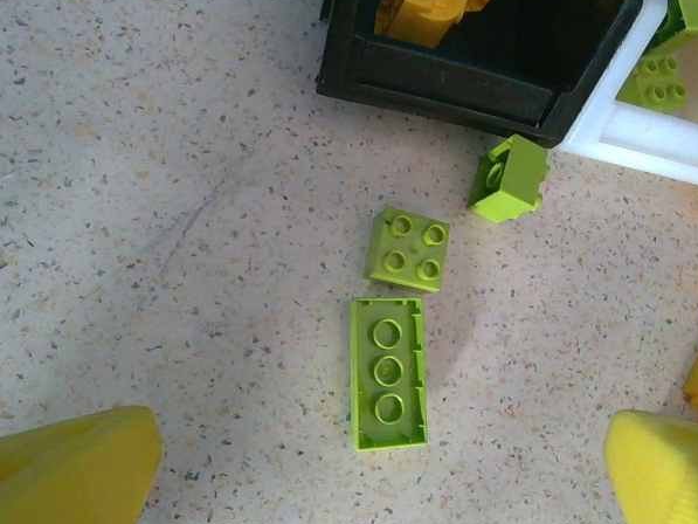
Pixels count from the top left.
**To keep a napkin apart from the white bin at (656, 154), which side of the photo, left or right, should it be placed on?**
left

**Is the pixel column number of the white bin at (656, 154) lower than that of the image's centre column?**
no

**Suppose a hand presses on the camera-view left side of the green brick at (510, 178) and shoves it sideways; will the green brick at (510, 178) go toward the gripper or away from the gripper?**
away from the gripper

